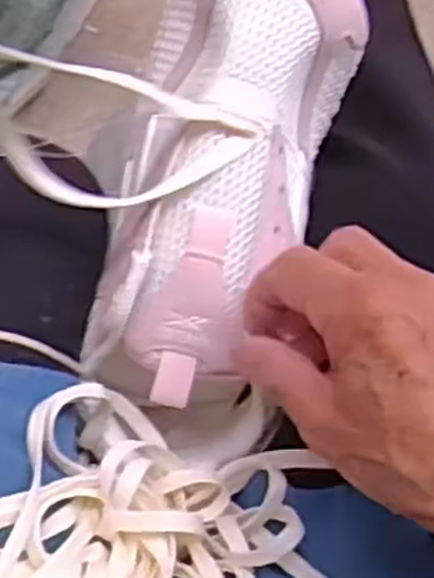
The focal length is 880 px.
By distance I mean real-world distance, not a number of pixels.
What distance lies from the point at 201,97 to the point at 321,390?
0.468ft

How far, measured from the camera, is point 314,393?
0.312 meters

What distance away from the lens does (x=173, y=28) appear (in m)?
0.415

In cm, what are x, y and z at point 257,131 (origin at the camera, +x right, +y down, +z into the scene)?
(1.6, -6.5, 38.0)

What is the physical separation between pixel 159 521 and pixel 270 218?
135 mm

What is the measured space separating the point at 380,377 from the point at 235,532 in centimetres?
11.2

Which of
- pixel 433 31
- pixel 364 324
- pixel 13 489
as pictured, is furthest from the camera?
pixel 433 31

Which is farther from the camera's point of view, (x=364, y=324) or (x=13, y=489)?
(x=13, y=489)

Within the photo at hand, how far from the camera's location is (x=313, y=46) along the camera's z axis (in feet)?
1.275

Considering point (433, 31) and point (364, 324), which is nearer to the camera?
point (364, 324)

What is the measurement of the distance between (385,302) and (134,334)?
11.9 centimetres

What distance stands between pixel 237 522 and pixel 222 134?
162mm

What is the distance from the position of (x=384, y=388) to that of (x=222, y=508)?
0.119m

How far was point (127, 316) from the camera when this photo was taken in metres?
0.367

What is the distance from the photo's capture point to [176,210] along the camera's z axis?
370mm

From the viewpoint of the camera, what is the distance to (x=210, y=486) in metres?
0.382

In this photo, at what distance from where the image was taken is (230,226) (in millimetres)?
374

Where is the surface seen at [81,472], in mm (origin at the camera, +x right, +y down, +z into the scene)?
(-54, 74, 347)

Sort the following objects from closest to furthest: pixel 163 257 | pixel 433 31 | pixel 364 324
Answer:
1. pixel 364 324
2. pixel 163 257
3. pixel 433 31

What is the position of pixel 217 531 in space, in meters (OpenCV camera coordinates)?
(0.000, 0.103, 0.371)

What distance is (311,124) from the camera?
0.424 m

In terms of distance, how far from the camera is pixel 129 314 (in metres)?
0.369
